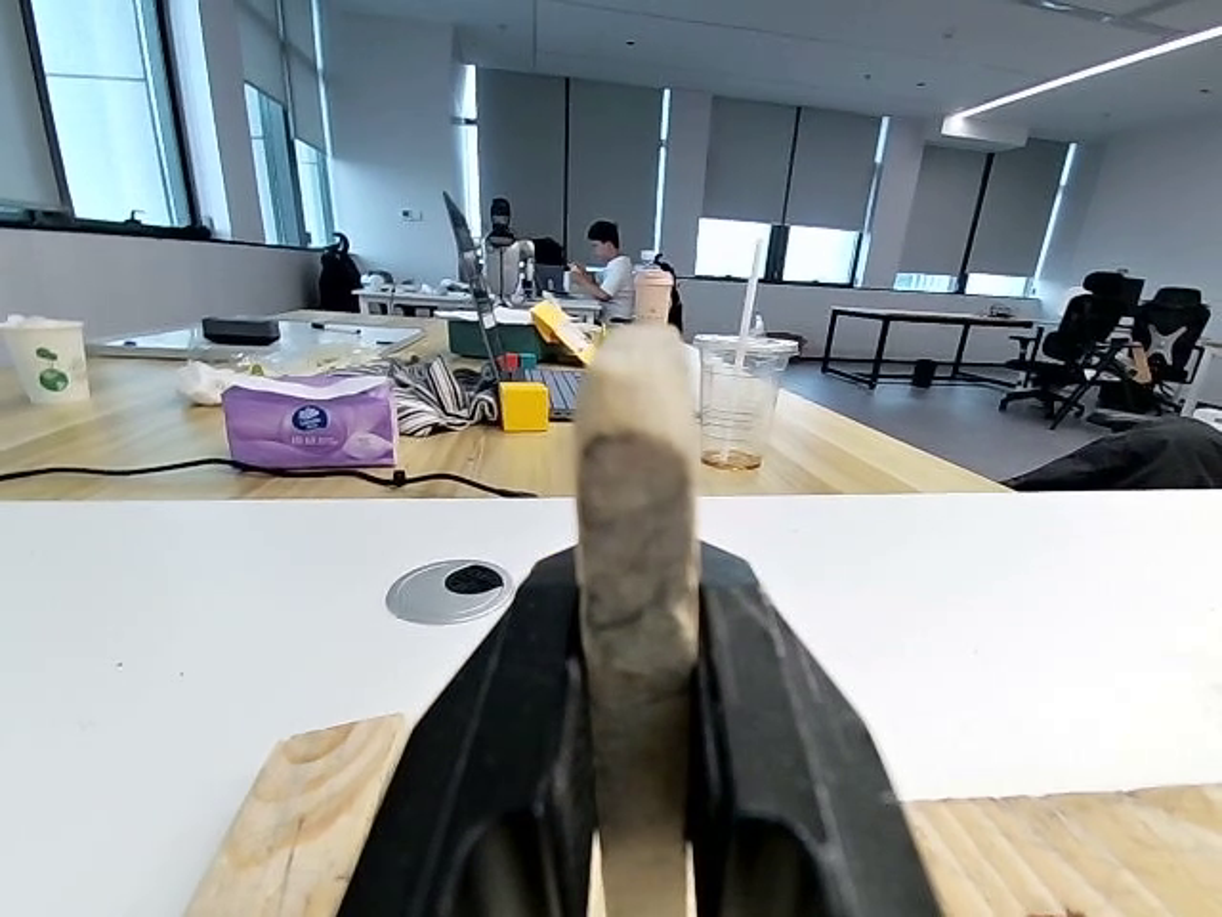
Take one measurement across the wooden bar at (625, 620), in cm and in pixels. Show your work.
Real span ≈ 1.3 cm
Edge pixels: (581, 621), (698, 620)
Span in pixels = √((698 − 581)² + (621 − 620)²) = 117 px
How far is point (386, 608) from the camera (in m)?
0.225
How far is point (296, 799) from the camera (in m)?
0.136
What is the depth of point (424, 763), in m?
0.056
